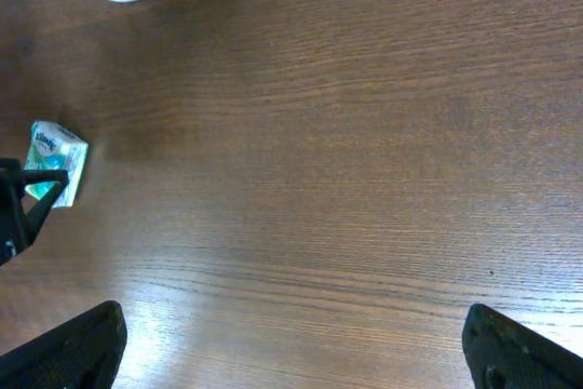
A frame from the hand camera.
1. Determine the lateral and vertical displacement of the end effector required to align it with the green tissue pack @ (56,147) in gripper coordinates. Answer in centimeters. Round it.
23 centimeters left; 3 centimeters down.
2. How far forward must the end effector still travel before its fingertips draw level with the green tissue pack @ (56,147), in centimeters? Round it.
26 centimeters.
